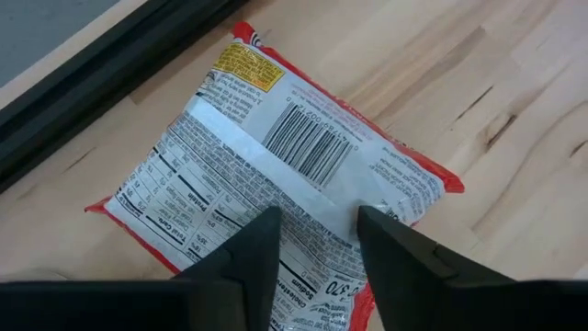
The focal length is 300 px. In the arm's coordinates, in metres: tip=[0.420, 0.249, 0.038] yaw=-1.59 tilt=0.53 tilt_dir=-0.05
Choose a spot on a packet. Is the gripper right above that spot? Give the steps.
Packet: at (275, 175)
Where the gripper would land: (323, 220)
Error right in the image ~ -0.017 m
Error up in the image ~ 0.016 m
Image right, in the arm's axes = (cos(yaw), sin(yaw)) = (cos(-1.59), sin(-1.59)) = (-0.019, -1.000)
Image up, in the arm's axes = (-sin(yaw), cos(yaw)) = (1.000, -0.019)
Move = error right * image right + error up * image up = -0.017 * (-0.019, -1.000) + 0.016 * (1.000, -0.019) = (0.016, 0.017) m
Target = tip + move = (0.420, 0.249) + (0.016, 0.017) = (0.436, 0.266) m
Length of the move = sqrt(0.016**2 + 0.017**2) = 0.023 m
Lined up (within 0.02 m)? 0.023 >= 0.02, so no
